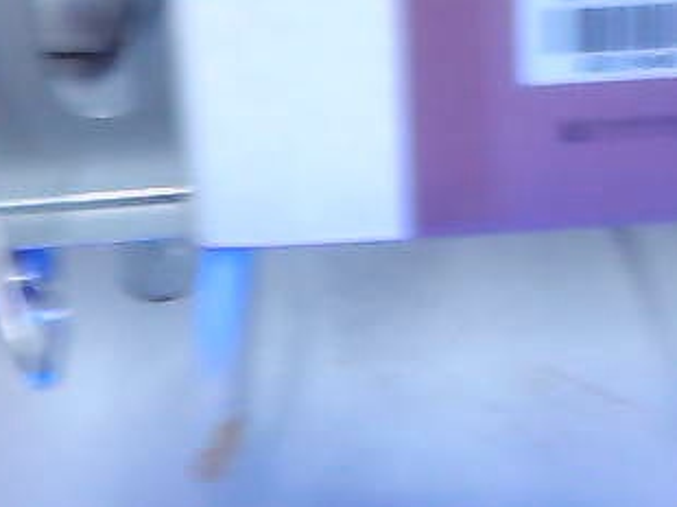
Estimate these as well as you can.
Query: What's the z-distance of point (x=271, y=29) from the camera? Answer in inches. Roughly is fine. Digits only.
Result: 6
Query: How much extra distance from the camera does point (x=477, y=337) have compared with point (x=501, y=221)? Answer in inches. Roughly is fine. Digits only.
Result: 4
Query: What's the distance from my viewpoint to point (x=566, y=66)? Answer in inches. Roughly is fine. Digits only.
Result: 6
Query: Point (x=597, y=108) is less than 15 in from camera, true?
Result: yes
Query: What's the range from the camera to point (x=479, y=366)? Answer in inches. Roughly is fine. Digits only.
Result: 10
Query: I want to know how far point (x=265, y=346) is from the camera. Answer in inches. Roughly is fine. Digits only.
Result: 10
